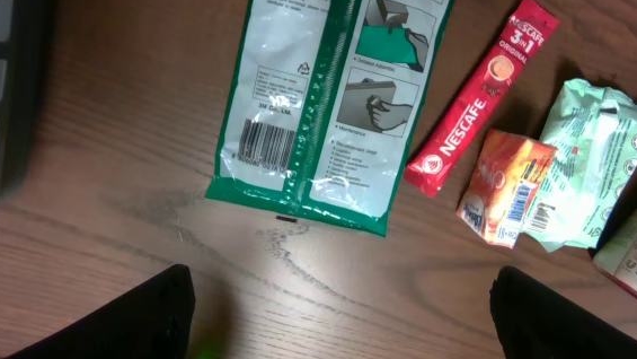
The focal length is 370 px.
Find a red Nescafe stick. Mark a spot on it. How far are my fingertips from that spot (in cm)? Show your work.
Where the fingertips would meet: pixel (336, 286), depth ≈ 9.5 cm
Red Nescafe stick: pixel (531, 25), depth ≈ 25.7 cm
Forward = object depth - fingertip depth = 25.7 - 9.5 = 16.2 cm
Right of the fingertips ≈ 13.6 cm
Down from the fingertips ≈ -12.6 cm
Straight-line distance = √(forward² + right² + down²) = √(16.2² + 13.6² + (-12.6)²) = 24.6 cm
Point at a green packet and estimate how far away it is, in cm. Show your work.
Pixel: (599, 131)
Edges: (544, 246), (616, 91)
Apparent size = √((616 - 544)² + (246 - 91)²) = 171 px
True size ≈ 12.8 cm
Depth = focal length · true size / apparent size = 370 · 12.8 / 171 = 27.7 cm
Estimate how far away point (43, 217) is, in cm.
27.6
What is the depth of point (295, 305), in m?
0.31
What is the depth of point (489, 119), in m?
0.28
